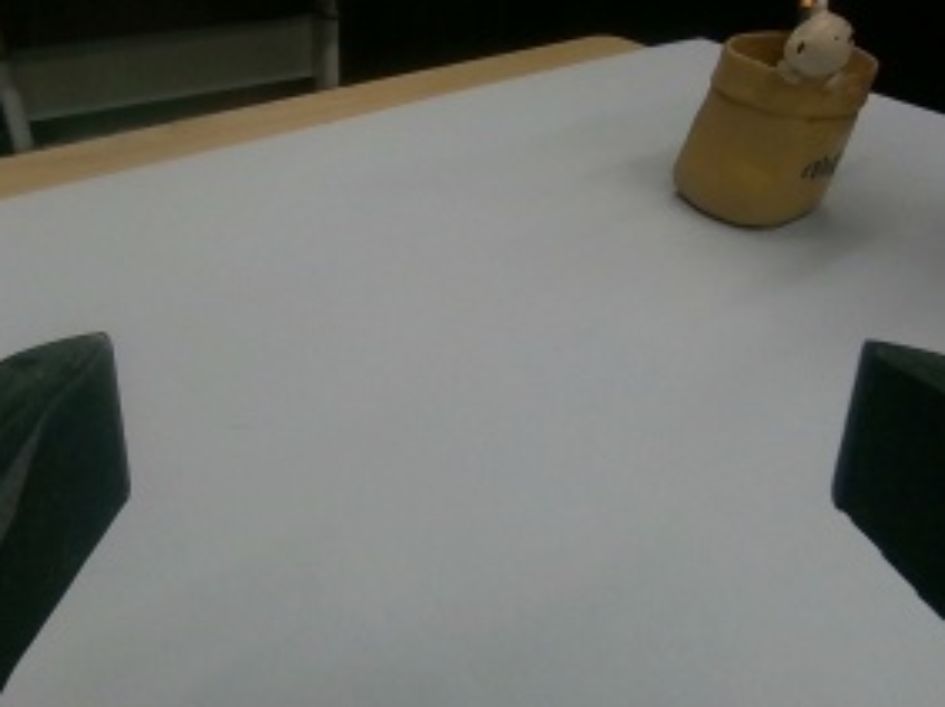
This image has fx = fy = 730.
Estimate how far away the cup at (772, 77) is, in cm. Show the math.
Physical size ≈ 7.2 cm
Endpoints: (720, 55), (858, 115)
Apparent size = √((858 − 720)² + (115 − 55)²) = 150 px
Depth = focal length × physical size / apparent size = 730 × 7.2 / 150 = 35.0 cm
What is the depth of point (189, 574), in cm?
20.0
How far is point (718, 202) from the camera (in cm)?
36.8
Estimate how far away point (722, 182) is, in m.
0.363
